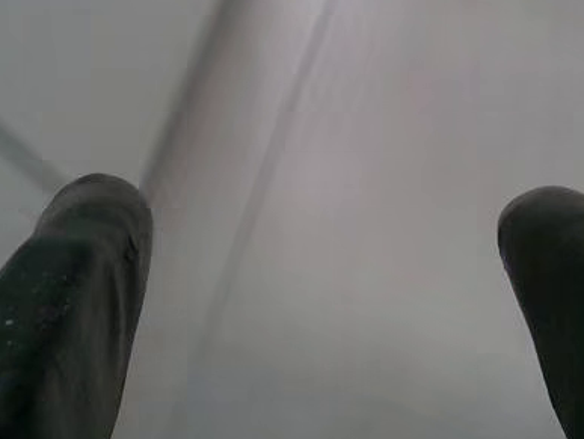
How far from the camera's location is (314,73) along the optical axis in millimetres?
769

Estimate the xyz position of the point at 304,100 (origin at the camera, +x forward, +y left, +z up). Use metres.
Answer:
(0.758, -0.015, 0.148)

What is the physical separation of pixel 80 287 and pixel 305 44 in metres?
0.75

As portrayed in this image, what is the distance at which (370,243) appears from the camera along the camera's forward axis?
2.313 ft

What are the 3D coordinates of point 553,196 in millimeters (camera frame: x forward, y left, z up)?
(98, -42, 4)

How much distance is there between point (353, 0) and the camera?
79.9 centimetres

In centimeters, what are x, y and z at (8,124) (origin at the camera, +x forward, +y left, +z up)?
(39.4, 18.4, 6.2)

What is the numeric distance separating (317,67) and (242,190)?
190 mm

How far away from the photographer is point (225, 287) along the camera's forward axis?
27.11 inches

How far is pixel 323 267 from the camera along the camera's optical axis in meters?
0.70

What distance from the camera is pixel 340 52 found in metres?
0.78

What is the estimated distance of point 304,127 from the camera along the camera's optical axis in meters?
0.75

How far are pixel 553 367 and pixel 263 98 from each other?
69.3 cm

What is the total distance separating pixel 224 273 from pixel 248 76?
253 millimetres

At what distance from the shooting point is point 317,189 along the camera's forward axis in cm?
72.3

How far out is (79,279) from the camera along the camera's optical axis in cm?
7.0
